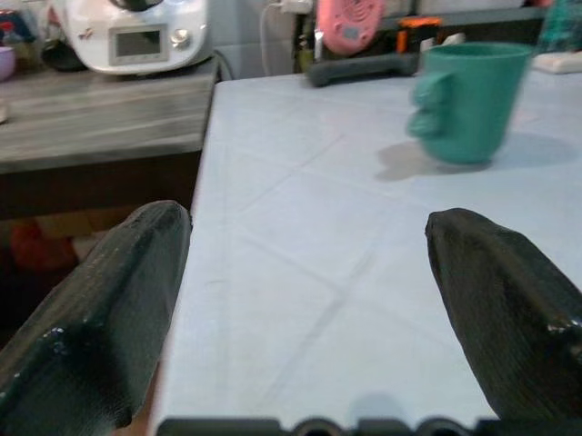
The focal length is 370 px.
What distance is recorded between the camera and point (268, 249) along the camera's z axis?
25.1 centimetres

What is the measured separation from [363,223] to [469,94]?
0.133 m

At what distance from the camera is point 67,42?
36.35 inches

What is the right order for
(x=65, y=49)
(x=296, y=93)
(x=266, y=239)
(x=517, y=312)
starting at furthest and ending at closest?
(x=65, y=49), (x=296, y=93), (x=266, y=239), (x=517, y=312)

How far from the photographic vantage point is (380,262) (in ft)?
0.761

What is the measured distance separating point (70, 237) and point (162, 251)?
1154 mm

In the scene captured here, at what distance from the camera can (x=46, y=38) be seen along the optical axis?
92.7 cm

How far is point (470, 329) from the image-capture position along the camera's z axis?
8.0 cm

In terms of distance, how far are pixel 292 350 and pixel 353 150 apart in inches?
10.18

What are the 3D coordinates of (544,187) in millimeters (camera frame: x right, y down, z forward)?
(205, -22, 299)

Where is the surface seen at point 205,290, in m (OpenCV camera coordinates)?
(-0.051, 0.045, 0.220)

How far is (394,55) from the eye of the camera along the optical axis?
642mm

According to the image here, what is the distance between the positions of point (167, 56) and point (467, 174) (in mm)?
661

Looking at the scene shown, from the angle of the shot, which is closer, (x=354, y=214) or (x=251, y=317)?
(x=251, y=317)

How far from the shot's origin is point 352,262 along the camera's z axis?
233 mm

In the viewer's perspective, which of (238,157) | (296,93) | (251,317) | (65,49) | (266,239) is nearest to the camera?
(251,317)

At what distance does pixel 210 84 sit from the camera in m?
0.695

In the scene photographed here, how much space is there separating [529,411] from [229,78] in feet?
3.714

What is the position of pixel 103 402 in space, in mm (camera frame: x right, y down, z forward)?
(-31, 31, 61)

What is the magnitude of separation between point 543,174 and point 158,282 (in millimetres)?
347

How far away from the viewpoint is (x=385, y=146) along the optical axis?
395mm

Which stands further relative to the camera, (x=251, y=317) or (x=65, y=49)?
(x=65, y=49)

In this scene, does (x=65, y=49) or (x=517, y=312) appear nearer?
(x=517, y=312)
